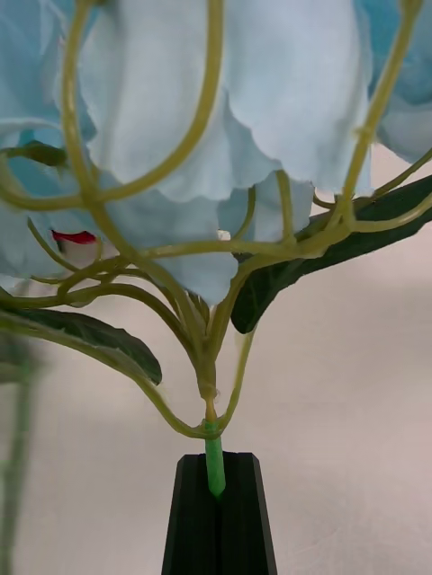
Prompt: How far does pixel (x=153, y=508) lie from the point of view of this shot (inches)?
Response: Pixel (x=153, y=508) sits about 7.5 inches away.

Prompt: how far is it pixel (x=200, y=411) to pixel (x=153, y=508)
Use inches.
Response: approx 2.3 inches

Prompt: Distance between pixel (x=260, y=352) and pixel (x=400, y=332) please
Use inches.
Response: Approximately 3.0 inches.

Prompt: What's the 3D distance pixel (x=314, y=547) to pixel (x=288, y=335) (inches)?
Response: Estimated: 4.4 inches.

